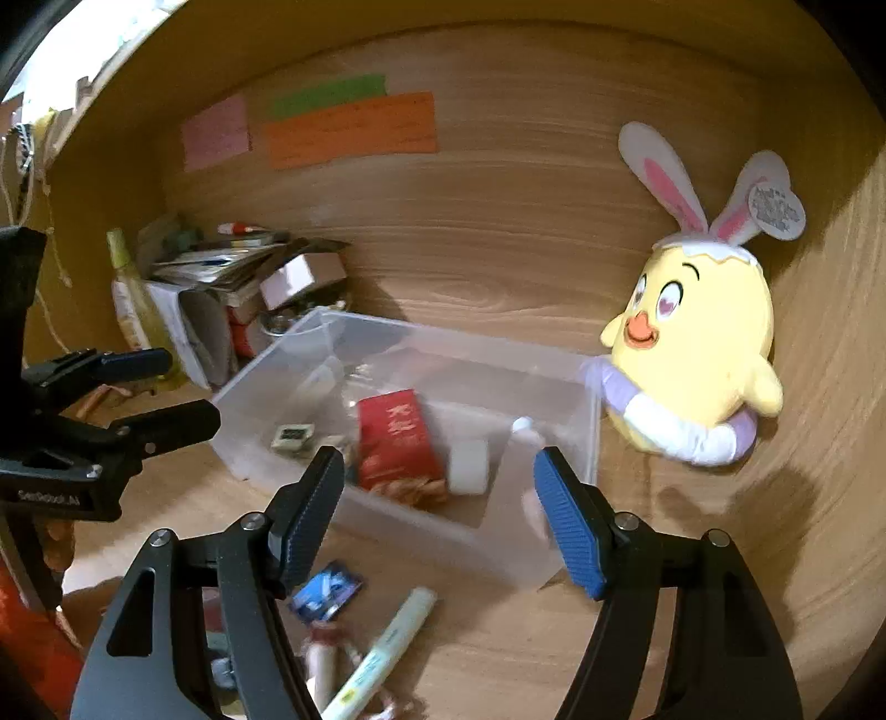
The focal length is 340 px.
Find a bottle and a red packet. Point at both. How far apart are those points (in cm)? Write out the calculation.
Bottle: pixel (152, 328), depth ≈ 30.4 cm
Red packet: pixel (395, 441), depth ≈ 26.5 cm
Difference in the image plane ≈ 32.6 cm
Depth difference = 30.4 - 26.5 = 3.9 cm
Distance = √(difference in the image plane² + depth difference²) = √(32.6² + 3.9²) = 32.8 cm
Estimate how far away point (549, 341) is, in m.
0.367
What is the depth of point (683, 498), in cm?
21.0
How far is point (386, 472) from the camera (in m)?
0.224
